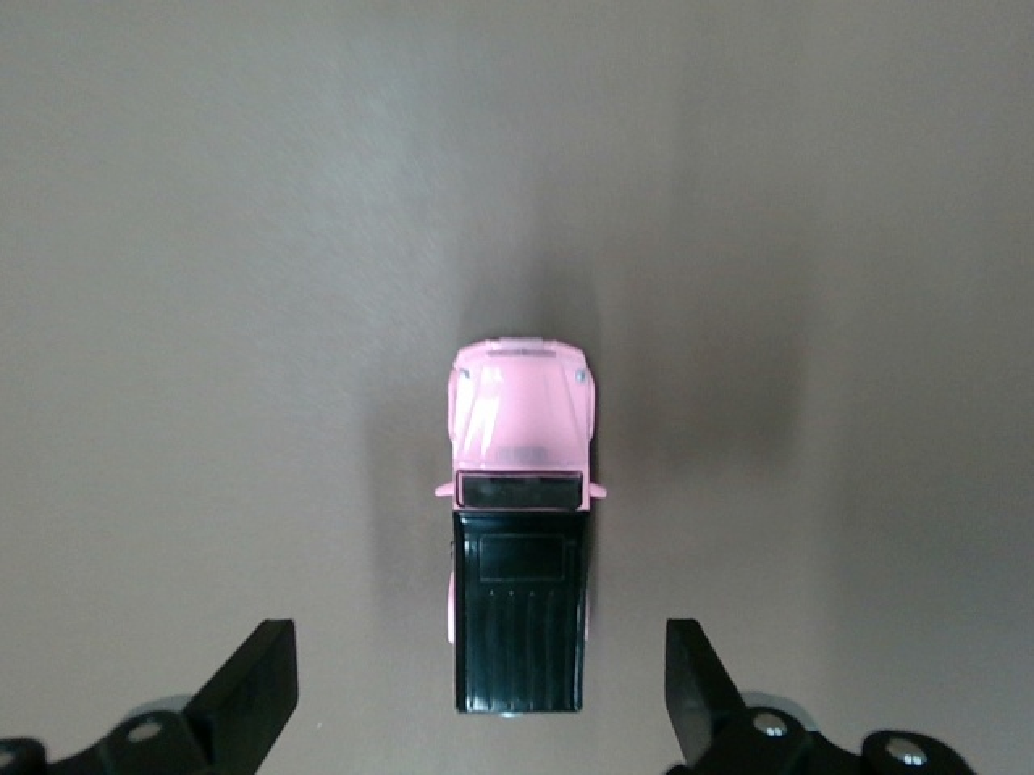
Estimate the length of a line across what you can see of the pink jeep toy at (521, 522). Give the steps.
Actual span: about 12.1 cm
Opposite edges: (521, 339), (521, 712)
Span in pixels = 712 - 339 = 373 px
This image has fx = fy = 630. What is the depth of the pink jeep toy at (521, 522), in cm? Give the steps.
Depth = focal length * actual span / span in pixels = 630 * 12.1 / 373 = 20.4 cm
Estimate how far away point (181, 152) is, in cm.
22.0
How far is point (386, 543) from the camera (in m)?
0.244
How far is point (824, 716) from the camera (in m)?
0.258
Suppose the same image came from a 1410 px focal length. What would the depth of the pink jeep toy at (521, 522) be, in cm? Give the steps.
Depth = focal length * actual span / span in pixels = 1410 * 12.1 / 373 = 45.7 cm
